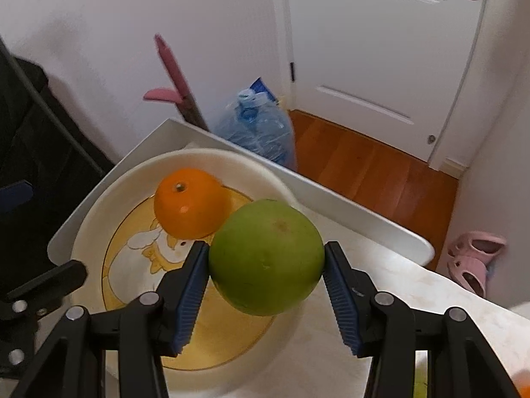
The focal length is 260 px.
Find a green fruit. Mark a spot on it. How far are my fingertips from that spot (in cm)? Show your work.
Where the fingertips would meet: pixel (266, 253), depth ≈ 12.9 cm
Green fruit: pixel (267, 255), depth ≈ 9.4 cm
Ahead = object depth - fingertip depth = 9.4 - 12.9 = -3.5 cm
Right of the fingertips ≈ 0.0 cm
Down from the fingertips ≈ -0.9 cm
Straight-line distance = √(ahead² + right² + down²) = √((-3.5)² + 0.0² + (-0.9)²) = 3.6 cm
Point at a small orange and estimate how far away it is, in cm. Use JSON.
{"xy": [191, 201], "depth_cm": 18.0}
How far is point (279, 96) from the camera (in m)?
1.29
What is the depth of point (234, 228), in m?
0.10
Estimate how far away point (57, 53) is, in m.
0.41
